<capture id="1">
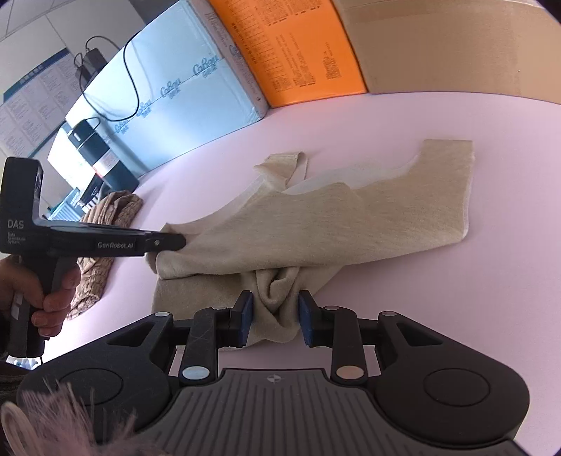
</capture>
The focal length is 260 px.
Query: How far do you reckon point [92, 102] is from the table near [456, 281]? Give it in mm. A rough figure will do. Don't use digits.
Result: Six hundred eighty-eight millimetres.
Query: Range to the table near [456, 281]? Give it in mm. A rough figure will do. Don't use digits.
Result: One hundred thirty-three millimetres.
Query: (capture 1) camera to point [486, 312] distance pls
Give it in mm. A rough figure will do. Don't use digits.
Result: One hundred eleven millimetres.
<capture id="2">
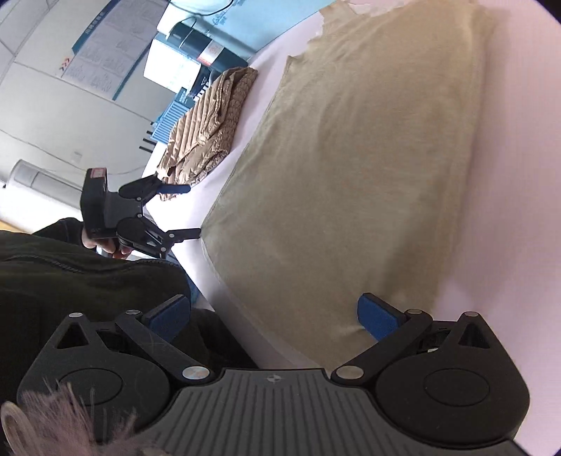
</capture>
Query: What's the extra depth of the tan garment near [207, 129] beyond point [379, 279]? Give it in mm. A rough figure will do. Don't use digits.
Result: Two hundred ninety-six millimetres.
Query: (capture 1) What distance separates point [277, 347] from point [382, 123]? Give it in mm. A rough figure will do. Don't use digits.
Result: Two hundred seventy-three millimetres.
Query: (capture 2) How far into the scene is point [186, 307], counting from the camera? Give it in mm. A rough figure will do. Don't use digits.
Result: One hundred twenty-one millimetres.
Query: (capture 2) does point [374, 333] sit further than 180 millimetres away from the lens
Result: No.
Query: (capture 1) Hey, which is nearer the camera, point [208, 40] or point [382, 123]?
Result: Point [382, 123].
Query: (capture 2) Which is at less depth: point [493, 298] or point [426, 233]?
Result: Point [493, 298].
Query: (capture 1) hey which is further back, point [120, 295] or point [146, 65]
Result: Point [146, 65].
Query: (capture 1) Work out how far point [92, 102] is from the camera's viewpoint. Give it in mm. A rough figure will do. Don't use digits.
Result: Four hundred thirty-seven millimetres.
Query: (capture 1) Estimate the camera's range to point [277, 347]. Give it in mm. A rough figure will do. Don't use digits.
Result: One hundred forty-one millimetres.
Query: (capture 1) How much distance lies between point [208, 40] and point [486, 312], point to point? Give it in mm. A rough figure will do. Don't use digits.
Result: Four hundred eighty-three millimetres.
